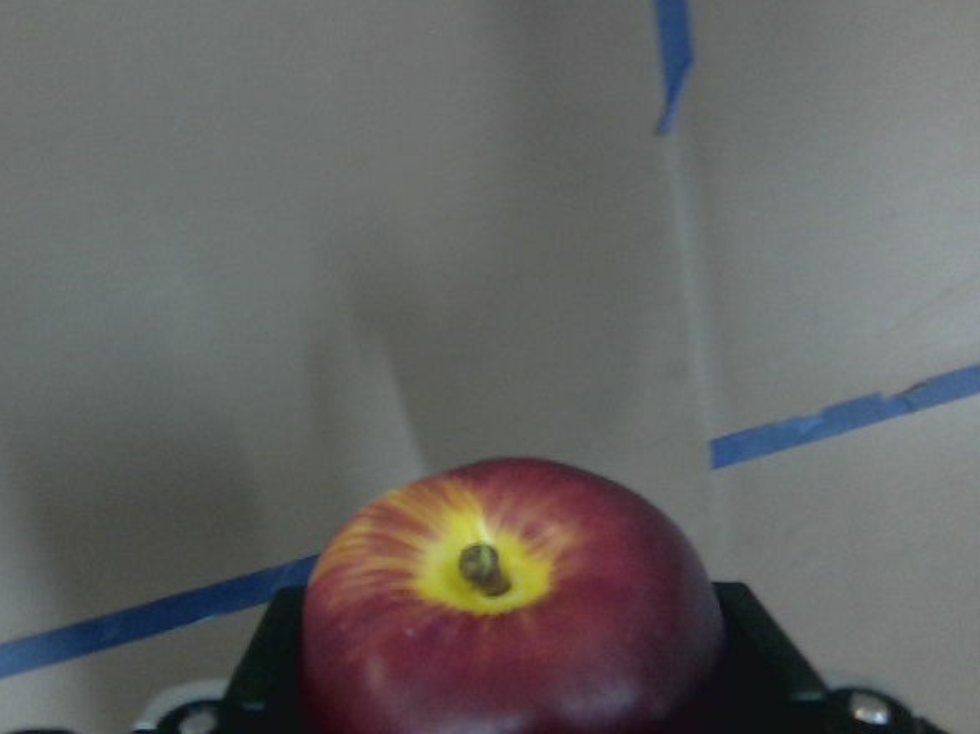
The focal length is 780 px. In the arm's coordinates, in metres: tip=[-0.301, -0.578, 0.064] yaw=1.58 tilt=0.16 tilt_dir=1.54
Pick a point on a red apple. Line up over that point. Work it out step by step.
Red apple: pixel (506, 595)
Where the gripper would land: (507, 613)
Error right in the picture: about -0.005 m
Error up in the picture: about 0.015 m
Picture right, in the arm's axes = (cos(yaw), sin(yaw)) = (cos(1.58), sin(1.58)) = (-0.009, 1.000)
Picture up, in the arm's axes = (-sin(yaw), cos(yaw)) = (-1.000, -0.009)
Move = error right * picture right + error up * picture up = -0.005 * (-0.009, 1.000) + 0.015 * (-1.000, -0.009) = (-0.015, -0.005) m
New position = tip + move = (-0.301, -0.578) + (-0.015, -0.005) = (-0.316, -0.583) m
Length of the move = sqrt((-0.015)^2 + (-0.005)^2) = 0.016 m
Lined up already (within 0.02 m)? 0.016 < 0.02, so yes
